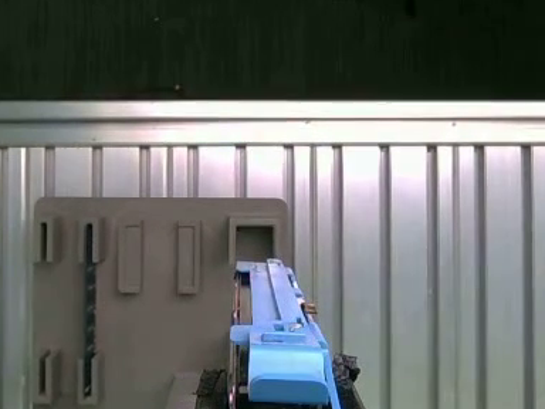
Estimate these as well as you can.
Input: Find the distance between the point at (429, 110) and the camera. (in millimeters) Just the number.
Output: 470
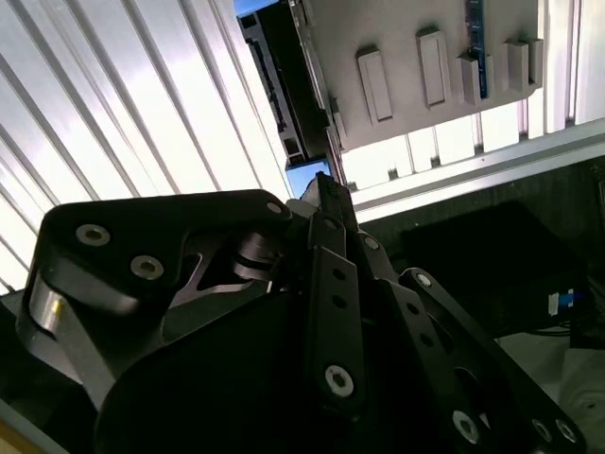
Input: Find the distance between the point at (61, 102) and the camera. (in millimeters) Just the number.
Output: 311
